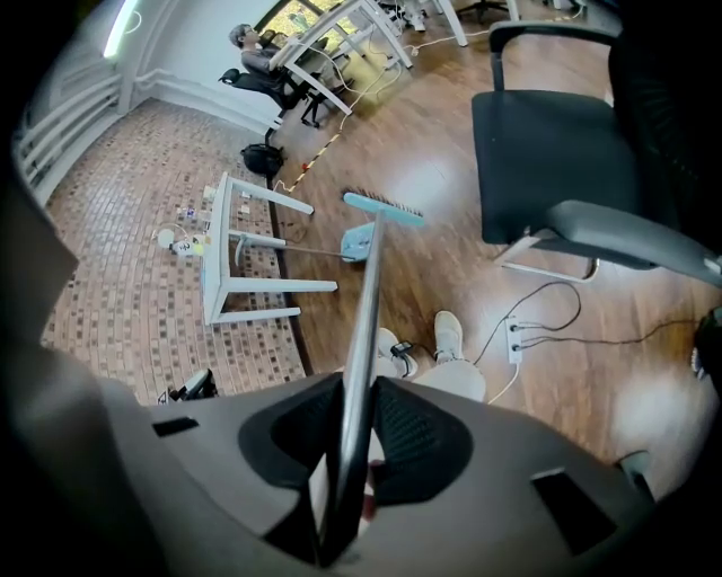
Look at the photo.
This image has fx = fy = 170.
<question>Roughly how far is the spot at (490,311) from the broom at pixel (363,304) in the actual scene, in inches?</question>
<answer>Around 30.0 in.</answer>
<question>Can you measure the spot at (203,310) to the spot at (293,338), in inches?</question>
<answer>They're about 29.3 in apart.</answer>
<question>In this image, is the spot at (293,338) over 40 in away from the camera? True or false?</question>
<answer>true</answer>
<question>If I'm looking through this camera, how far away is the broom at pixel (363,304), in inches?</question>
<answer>It's 5.5 in away.</answer>
